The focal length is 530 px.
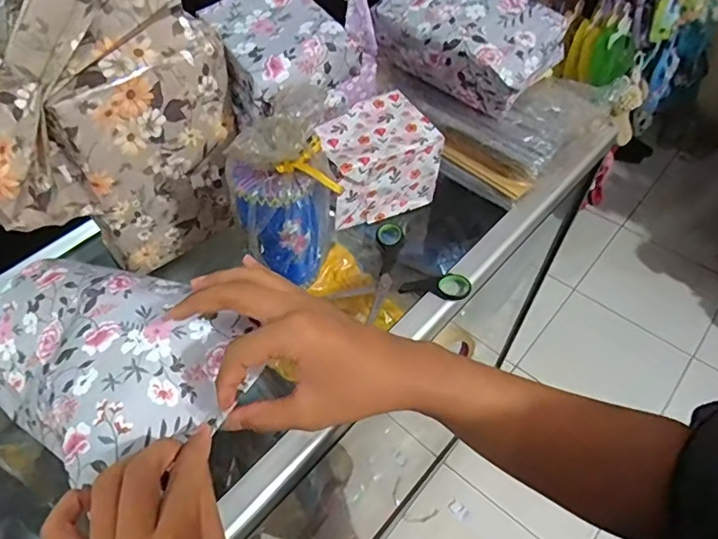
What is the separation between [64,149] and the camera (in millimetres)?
430

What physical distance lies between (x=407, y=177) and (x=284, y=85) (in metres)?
0.186

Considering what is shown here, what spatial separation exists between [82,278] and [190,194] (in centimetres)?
13.9

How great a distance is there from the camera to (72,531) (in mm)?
292

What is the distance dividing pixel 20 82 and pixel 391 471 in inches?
51.03

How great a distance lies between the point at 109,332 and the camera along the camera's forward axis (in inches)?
15.50

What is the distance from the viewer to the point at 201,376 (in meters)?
0.377

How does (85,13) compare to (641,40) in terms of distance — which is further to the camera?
(641,40)

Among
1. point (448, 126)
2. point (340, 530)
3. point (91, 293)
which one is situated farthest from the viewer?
point (340, 530)

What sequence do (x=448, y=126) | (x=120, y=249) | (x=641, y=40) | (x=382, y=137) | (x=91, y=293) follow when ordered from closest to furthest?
(x=91, y=293), (x=120, y=249), (x=382, y=137), (x=448, y=126), (x=641, y=40)

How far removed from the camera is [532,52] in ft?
1.883

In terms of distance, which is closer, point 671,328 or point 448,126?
point 448,126

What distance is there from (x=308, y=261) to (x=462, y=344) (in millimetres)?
200

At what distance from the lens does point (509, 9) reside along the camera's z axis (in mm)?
595

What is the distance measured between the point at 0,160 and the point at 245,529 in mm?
357

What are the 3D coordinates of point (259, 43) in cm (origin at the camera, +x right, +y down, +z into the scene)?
(-9.1, -20.6, 47.7)

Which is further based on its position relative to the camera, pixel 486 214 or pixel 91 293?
pixel 486 214

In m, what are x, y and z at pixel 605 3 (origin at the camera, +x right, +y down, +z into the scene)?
(0.599, -0.651, 1.333)

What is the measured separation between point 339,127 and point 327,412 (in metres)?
0.352

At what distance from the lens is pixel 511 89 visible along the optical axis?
58.4 cm

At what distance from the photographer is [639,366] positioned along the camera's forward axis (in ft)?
5.610

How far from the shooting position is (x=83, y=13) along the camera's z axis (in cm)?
37.6

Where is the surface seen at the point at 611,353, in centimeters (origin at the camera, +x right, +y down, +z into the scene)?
(80.1, 26.9, 174.0)
